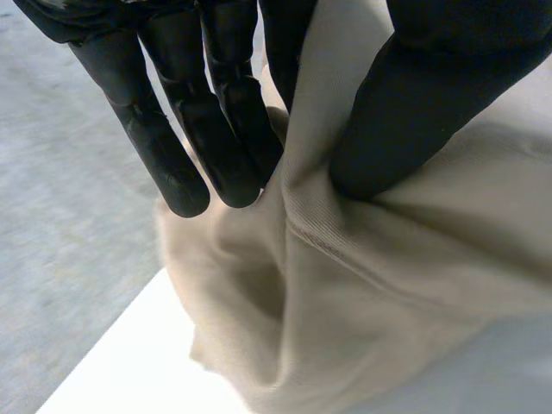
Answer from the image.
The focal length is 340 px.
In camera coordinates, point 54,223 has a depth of 523 mm.
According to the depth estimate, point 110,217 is 561 mm from the camera.
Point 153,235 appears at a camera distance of 593 mm.
